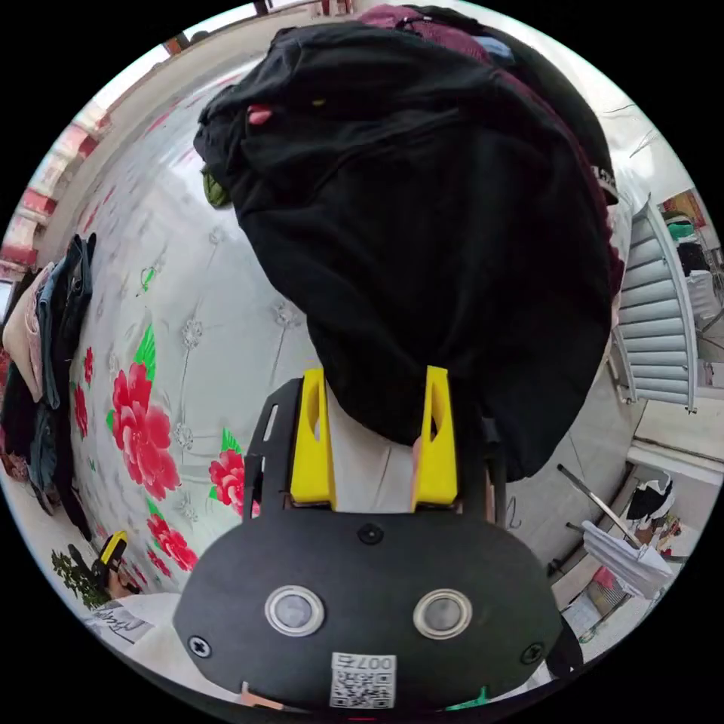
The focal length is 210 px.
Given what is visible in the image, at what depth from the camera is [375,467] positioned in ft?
0.526

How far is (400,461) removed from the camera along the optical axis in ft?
0.521
